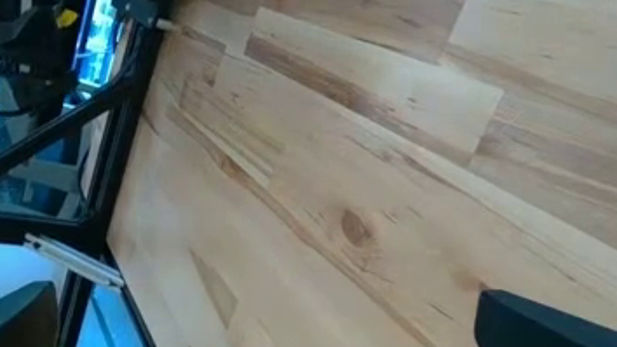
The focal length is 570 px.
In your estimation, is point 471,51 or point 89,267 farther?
point 89,267

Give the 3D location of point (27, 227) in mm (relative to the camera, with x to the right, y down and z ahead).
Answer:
(-392, 74, 736)

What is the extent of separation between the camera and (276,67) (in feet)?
1.583

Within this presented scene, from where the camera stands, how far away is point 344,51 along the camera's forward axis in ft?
1.356

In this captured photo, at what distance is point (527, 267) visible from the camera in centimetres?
27.7

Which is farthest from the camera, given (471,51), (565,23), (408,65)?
(408,65)

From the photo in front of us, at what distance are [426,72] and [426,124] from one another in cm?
3.2

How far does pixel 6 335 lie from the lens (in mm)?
75

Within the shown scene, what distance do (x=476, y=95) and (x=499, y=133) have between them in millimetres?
27

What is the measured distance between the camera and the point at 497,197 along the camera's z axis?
29.6 cm

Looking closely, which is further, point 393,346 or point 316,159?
point 316,159

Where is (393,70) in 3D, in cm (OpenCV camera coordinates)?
(5.1, -6.4, 37.0)

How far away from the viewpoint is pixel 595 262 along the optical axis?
0.254 m

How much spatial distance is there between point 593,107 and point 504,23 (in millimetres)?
69

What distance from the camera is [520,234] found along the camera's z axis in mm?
282

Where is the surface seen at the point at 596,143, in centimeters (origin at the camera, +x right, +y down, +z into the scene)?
(12.2, -1.2, 26.3)

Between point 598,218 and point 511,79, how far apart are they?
0.083 meters

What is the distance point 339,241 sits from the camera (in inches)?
15.12

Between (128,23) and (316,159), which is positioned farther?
(128,23)

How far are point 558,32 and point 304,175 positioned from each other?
0.195 m

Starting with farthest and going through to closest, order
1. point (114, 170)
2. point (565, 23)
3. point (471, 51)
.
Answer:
point (114, 170) > point (471, 51) > point (565, 23)

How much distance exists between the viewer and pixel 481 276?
29.5 centimetres

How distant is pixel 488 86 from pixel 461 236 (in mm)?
79
